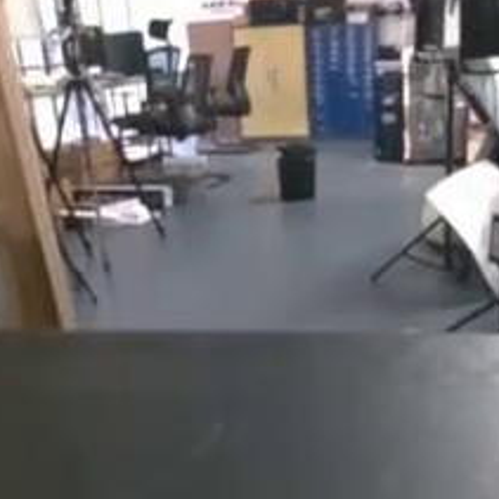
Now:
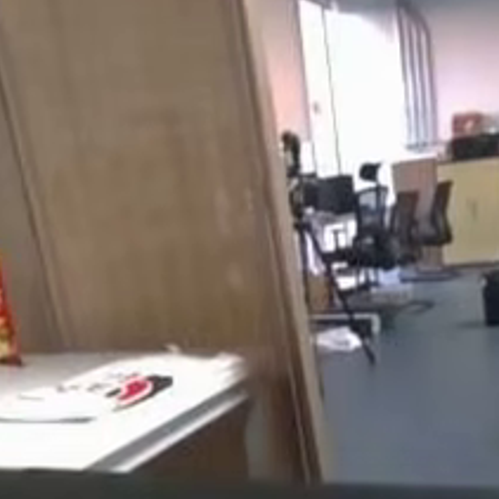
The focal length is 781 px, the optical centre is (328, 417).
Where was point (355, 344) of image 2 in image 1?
[145, 217]
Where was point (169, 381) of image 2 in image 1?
out of view
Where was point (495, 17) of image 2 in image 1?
out of view
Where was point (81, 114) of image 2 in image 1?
out of view
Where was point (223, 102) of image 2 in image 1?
out of view
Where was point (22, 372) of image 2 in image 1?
out of view
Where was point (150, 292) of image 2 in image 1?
out of view
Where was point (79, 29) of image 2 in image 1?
out of view
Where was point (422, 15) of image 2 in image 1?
out of view
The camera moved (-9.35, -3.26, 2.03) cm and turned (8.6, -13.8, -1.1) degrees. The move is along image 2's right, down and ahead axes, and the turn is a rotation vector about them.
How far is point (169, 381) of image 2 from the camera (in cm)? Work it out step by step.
Same point in image 1: out of view, so can't triangulate
Estimated depth ≈ 111.5 cm
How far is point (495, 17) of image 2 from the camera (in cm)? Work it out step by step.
Same point in image 1: out of view, so can't triangulate
Estimated depth ≈ 661.1 cm
